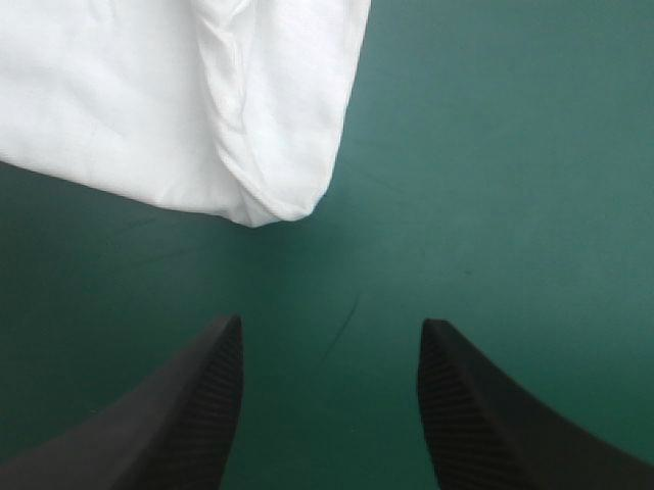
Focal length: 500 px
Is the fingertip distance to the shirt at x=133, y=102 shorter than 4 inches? no
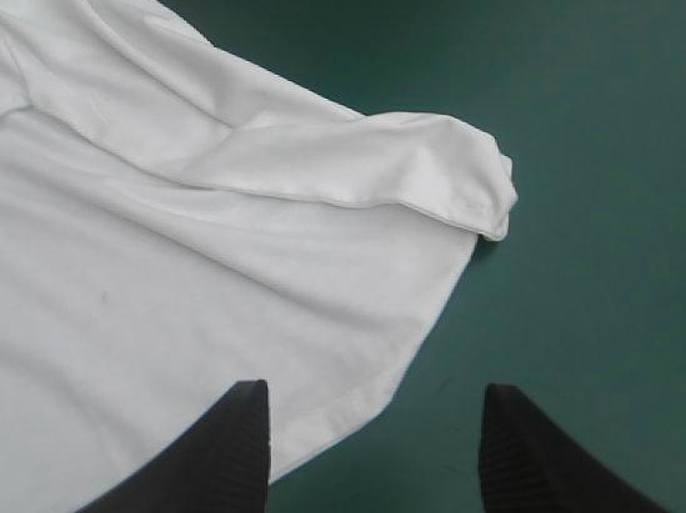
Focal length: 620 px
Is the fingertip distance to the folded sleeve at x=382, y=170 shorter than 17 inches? yes
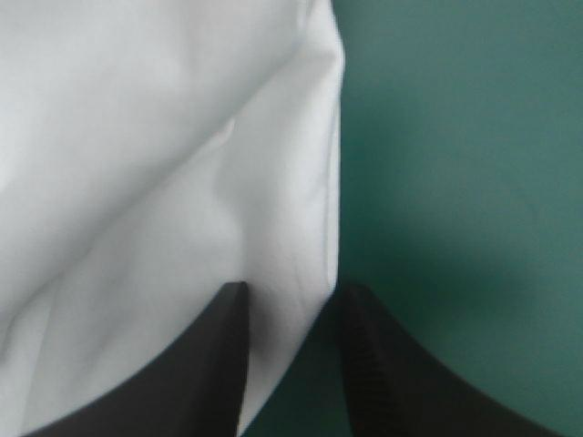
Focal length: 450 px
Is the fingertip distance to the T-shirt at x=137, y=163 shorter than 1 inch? no
